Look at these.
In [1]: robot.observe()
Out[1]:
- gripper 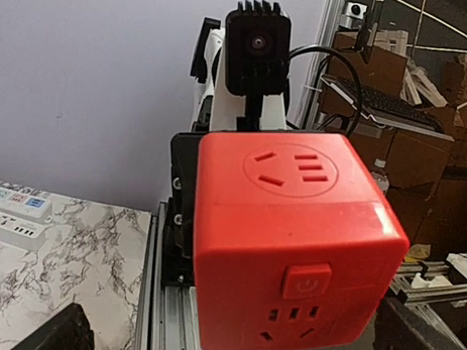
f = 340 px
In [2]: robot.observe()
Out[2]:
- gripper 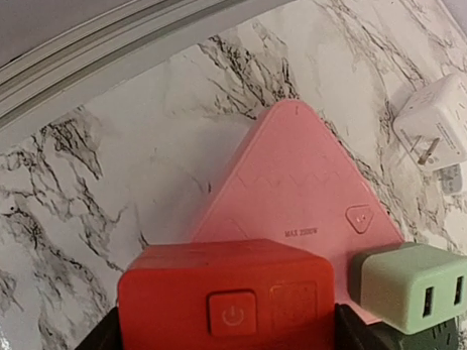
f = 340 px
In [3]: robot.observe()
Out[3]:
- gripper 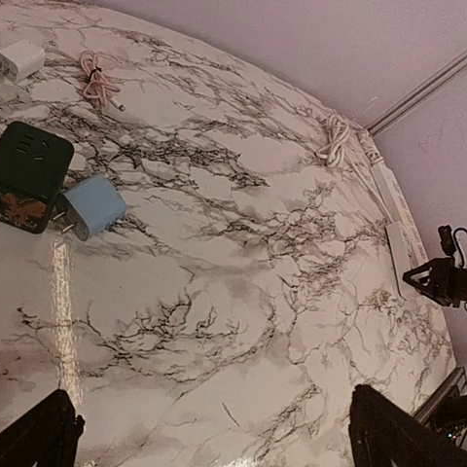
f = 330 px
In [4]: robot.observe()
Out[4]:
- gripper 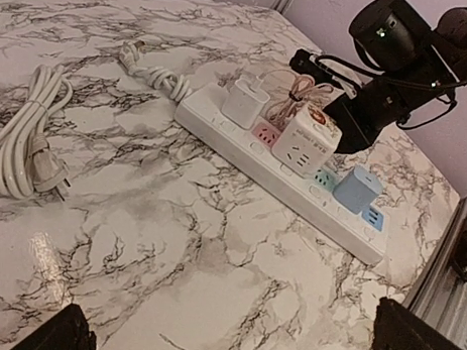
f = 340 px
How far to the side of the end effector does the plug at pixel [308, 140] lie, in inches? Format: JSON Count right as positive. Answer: {"right_in": 3.4}
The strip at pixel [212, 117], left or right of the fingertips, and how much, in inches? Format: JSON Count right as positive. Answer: {"right_in": -0.8}
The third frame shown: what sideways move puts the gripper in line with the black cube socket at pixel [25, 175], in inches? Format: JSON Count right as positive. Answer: {"right_in": -4.9}
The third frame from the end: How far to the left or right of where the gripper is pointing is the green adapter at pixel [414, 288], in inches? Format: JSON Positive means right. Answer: {"right_in": 2.6}
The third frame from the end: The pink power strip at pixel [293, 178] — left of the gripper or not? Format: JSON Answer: {"value": false}
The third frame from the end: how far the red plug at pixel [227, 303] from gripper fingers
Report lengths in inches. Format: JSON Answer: {"value_in": 0.9}
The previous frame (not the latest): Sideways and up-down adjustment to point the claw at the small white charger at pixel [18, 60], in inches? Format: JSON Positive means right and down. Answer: {"right_in": -7.6, "down_in": -5.6}
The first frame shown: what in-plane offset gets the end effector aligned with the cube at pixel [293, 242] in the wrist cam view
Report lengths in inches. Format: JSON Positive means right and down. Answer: {"right_in": 0.6, "down_in": -1.3}
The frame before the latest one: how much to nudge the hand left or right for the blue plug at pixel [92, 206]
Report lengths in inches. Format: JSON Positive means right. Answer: {"right_in": -3.7}
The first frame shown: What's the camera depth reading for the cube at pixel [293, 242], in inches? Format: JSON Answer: {"value_in": 3.2}
